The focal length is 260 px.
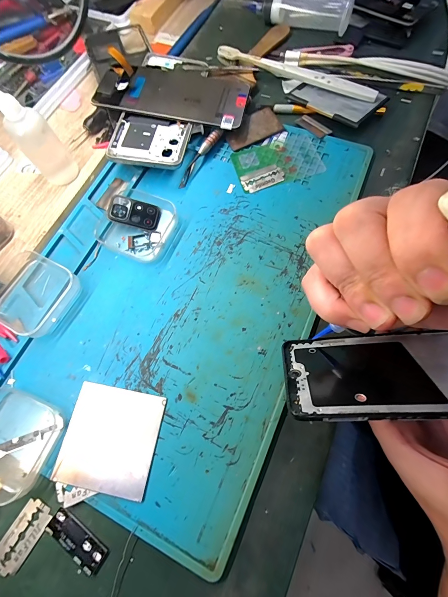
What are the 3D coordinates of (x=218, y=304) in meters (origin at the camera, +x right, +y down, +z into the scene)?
(-0.005, 0.005, 0.224)

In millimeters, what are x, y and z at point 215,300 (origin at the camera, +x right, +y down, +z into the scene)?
(-7, 2, 225)

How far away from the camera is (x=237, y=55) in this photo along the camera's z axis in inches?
11.91

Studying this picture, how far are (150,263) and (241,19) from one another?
373 mm

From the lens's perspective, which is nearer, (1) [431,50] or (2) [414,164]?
(2) [414,164]

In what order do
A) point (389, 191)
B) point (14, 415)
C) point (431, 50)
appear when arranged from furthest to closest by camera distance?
point (431, 50)
point (389, 191)
point (14, 415)

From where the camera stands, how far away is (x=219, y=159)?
0.908 ft

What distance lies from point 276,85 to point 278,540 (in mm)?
428

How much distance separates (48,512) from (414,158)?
43.0 cm

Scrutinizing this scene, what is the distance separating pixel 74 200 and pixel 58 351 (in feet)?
0.504

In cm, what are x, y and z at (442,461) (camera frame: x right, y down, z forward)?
(13.0, 9.7, 15.7)

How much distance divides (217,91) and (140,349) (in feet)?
0.922

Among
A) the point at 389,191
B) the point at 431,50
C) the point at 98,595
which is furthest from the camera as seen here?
the point at 431,50

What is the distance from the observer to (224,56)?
12.07 inches

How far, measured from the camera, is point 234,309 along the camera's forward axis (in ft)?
0.728

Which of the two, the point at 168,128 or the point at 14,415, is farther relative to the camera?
the point at 168,128

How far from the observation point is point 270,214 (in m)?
0.251

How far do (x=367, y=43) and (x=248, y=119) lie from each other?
0.194 m

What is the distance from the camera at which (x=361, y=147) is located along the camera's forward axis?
26.9 cm

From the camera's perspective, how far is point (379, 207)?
11.8cm

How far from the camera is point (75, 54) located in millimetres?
346

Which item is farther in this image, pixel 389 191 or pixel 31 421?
pixel 389 191

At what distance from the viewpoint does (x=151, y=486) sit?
7.21 inches
